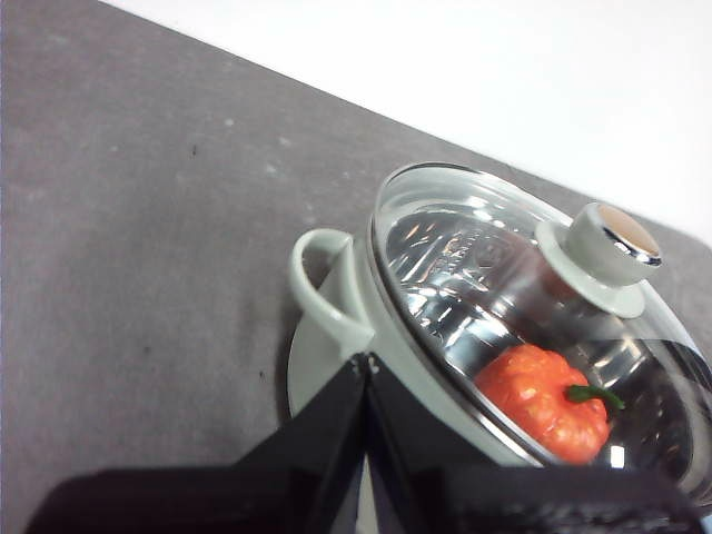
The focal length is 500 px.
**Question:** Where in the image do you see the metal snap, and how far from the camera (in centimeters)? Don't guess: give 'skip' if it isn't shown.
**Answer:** skip

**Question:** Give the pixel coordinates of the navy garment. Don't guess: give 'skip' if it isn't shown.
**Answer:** skip

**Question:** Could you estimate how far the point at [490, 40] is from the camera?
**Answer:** It's 74.5 cm away.

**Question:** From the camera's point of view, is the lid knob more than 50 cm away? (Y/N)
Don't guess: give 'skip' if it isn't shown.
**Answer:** N

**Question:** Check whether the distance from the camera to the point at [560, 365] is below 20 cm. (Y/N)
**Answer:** N

